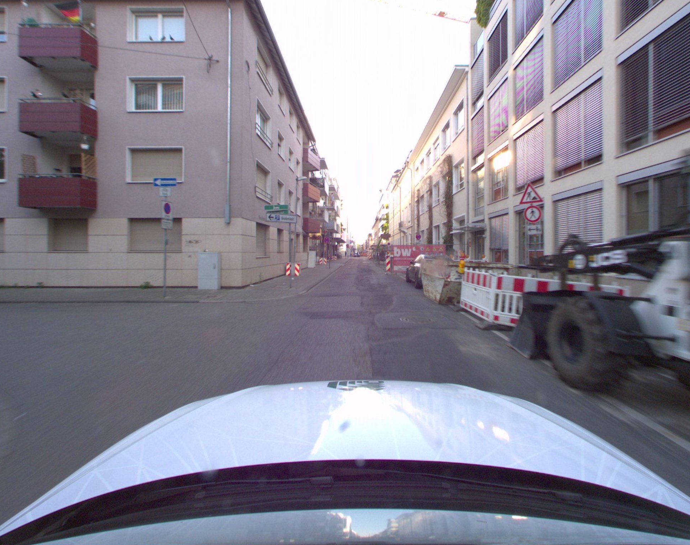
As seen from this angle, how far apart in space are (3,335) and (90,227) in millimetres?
8375

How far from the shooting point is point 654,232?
11.7 ft

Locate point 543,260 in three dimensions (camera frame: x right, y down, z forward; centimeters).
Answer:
(330, -21, 567)

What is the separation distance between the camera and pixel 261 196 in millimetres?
16876

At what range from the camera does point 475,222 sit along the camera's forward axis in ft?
69.2

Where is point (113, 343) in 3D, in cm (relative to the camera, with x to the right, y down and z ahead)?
(-389, 116, 602)

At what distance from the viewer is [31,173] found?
44.5ft

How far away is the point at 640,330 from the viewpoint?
3449mm

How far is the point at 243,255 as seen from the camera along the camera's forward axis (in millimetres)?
13721

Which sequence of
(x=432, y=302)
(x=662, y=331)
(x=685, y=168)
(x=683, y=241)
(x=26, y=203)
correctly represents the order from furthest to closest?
(x=26, y=203) > (x=432, y=302) > (x=662, y=331) > (x=683, y=241) > (x=685, y=168)

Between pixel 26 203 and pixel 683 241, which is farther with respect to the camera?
pixel 26 203

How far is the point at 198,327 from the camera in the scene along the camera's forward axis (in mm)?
7109

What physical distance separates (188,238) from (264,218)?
413 centimetres

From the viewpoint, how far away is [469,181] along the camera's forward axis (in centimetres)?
2159

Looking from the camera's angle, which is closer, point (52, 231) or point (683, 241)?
point (683, 241)

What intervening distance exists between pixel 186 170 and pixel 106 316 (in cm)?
680

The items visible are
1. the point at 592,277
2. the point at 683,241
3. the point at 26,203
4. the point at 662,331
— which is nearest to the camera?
the point at 683,241

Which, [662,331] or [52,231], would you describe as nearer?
[662,331]

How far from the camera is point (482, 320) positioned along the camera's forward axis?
23.1 feet

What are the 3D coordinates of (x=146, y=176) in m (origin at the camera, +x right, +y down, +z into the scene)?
(-7.90, -3.83, 13.80)

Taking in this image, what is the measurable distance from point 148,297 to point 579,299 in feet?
40.4

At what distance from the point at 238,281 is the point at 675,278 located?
12.8 meters

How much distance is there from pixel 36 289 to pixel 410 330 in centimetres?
1544
